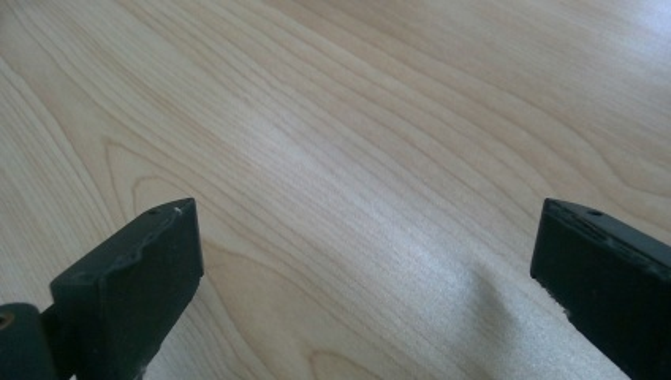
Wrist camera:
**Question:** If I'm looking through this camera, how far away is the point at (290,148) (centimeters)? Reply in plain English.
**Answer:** Measured from the camera, the point at (290,148) is 14.5 cm away.

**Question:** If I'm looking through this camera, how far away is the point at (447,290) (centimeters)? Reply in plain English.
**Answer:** Measured from the camera, the point at (447,290) is 11.4 cm away.

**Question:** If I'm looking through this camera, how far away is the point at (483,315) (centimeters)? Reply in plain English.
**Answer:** Measured from the camera, the point at (483,315) is 11.0 cm away.

